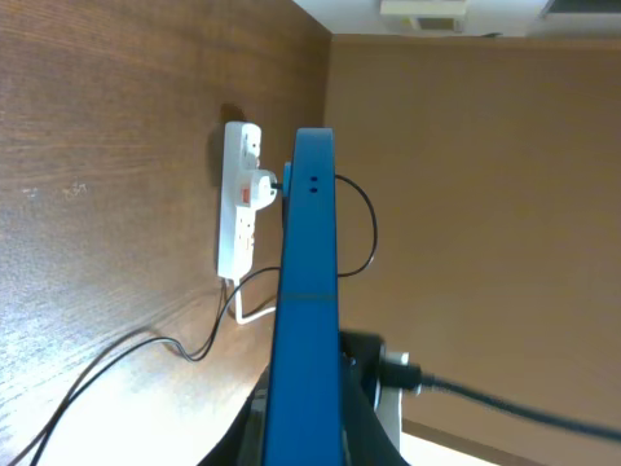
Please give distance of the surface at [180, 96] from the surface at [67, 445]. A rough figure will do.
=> ~14 inches
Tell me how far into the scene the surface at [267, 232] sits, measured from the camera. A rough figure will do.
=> ~28 inches
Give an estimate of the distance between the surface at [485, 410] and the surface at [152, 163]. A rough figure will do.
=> ~32 inches
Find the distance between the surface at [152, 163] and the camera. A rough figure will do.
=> ~16 inches
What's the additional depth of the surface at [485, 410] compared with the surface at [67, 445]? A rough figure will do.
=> ~20 inches
